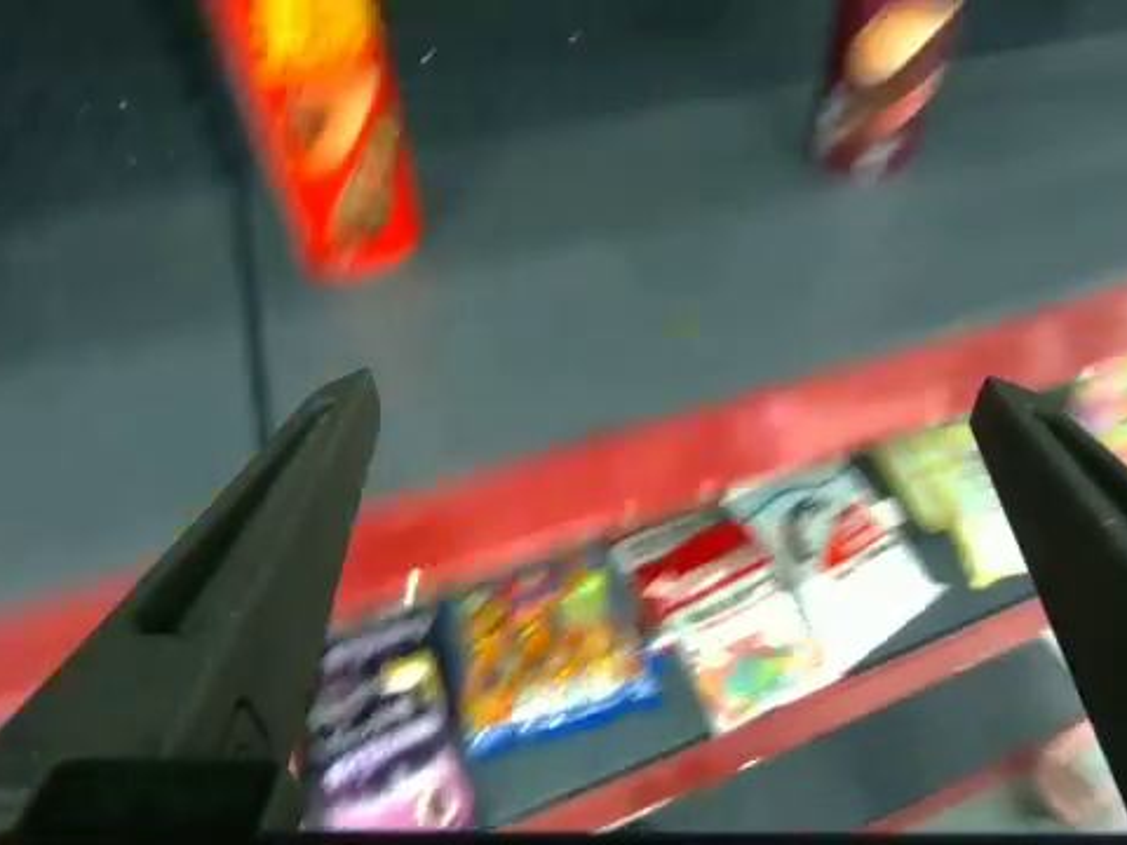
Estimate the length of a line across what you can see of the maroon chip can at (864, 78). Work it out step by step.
Actual span: about 6.2 cm
Opposite edges: (827, 71), (933, 93)
Span in pixels = sqrt((933 - 827)^2 + (93 - 71)^2) = 108 px
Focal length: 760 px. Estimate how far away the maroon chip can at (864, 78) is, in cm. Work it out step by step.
Depth = focal length * actual span / span in pixels = 760 * 6.2 / 108 = 43.6 cm
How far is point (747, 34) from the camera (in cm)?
54.5
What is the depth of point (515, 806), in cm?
60.0
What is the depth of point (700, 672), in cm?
66.3
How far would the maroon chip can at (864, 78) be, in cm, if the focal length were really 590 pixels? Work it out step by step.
Depth = focal length * actual span / span in pixels = 590 * 6.2 / 108 = 33.9 cm
